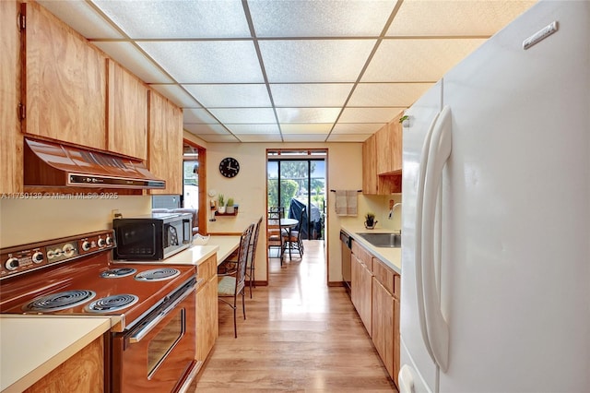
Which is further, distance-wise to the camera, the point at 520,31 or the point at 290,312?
the point at 290,312

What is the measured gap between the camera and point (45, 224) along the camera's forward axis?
4.82ft

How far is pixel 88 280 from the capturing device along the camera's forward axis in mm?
1578

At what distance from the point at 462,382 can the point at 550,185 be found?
1.64 feet

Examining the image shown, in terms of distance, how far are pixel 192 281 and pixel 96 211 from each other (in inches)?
32.2

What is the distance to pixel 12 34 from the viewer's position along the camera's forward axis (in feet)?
3.44

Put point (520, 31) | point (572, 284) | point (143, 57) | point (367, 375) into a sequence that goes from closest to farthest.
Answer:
point (572, 284), point (520, 31), point (143, 57), point (367, 375)

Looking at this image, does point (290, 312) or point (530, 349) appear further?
point (290, 312)

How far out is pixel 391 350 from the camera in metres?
1.88

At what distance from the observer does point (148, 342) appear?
131 centimetres

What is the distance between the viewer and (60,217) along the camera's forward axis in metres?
1.56

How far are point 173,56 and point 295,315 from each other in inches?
107

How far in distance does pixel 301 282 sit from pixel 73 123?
3537 mm

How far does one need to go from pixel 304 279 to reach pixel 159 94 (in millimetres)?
3327

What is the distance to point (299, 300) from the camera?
3.49m

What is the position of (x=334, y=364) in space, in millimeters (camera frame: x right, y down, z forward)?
(320, 1374, 2197)

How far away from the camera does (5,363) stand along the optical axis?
0.81 metres

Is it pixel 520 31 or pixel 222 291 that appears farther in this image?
pixel 222 291

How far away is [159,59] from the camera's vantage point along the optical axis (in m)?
1.64

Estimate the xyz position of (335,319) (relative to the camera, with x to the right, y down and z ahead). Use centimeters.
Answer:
(44, 135, 296)

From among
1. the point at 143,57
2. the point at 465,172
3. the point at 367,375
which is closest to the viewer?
the point at 465,172

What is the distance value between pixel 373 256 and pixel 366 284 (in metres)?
0.40

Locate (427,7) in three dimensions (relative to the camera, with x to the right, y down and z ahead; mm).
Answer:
(588, -838, 1195)
